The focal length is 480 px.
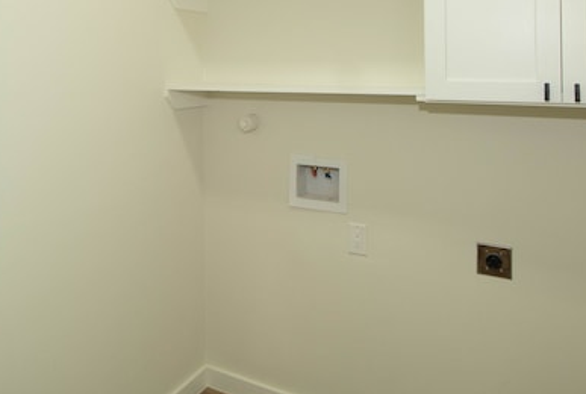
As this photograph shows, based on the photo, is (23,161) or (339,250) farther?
(339,250)

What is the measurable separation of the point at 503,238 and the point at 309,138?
864mm

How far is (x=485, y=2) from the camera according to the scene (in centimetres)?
134

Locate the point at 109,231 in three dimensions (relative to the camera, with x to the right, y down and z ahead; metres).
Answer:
(-0.70, 0.13, 1.86)

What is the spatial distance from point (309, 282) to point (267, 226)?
319 mm

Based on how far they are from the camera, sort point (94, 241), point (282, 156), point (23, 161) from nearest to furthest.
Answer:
point (23, 161), point (94, 241), point (282, 156)

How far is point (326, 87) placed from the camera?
1854 mm

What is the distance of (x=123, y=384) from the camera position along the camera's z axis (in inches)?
79.1

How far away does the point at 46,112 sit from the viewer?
5.13 ft

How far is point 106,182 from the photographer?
182 cm

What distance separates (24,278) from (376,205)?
4.27 feet

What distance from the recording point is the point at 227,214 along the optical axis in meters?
2.35

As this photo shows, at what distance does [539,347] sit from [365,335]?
2.19 ft

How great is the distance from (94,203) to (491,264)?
4.87 feet

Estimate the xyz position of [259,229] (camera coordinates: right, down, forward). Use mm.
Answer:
(-156, 149, 2269)

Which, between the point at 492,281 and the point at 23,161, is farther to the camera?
the point at 492,281

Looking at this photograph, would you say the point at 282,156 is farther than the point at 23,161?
Yes

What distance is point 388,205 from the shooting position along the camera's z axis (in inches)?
77.7

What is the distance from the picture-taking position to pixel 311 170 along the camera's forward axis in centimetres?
213

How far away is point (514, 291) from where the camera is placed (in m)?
1.79

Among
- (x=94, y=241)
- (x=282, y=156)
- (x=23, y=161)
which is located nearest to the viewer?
(x=23, y=161)

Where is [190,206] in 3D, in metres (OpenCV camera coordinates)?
(-0.49, 0.04, 2.29)

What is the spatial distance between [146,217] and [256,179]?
0.52 m
